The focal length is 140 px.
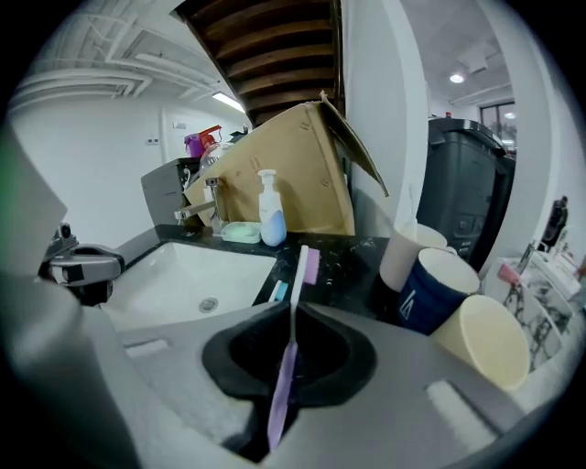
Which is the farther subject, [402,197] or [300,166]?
[402,197]

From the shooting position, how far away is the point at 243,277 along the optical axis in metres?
0.337

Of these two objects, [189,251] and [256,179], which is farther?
[189,251]

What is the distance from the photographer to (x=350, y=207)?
36.7 centimetres

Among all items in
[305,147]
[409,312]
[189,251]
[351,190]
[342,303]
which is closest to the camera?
[409,312]

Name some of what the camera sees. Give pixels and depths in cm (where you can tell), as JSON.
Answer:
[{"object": "black counter", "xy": [362, 260], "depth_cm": 26.0}, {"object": "cream cup", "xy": [485, 344]}, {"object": "cardboard box", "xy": [294, 174], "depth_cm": 29.3}, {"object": "navy cup", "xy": [438, 291]}, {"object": "white cup", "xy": [411, 253], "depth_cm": 14.4}, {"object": "purple toothbrush", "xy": [291, 348]}]

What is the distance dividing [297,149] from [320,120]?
75mm

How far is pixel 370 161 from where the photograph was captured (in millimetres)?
240

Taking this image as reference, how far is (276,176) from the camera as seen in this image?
30.6 cm

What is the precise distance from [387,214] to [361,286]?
0.530 metres

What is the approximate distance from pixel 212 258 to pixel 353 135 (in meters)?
0.446

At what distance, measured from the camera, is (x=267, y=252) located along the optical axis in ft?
1.008

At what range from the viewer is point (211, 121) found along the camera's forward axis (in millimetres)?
2178

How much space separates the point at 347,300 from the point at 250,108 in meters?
2.293

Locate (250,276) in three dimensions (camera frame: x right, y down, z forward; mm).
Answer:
(-111, 107, 329)

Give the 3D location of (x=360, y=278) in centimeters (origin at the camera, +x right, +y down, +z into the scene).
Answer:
(11.3, 7.6, 21.8)

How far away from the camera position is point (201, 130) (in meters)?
2.061

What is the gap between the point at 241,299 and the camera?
339 millimetres
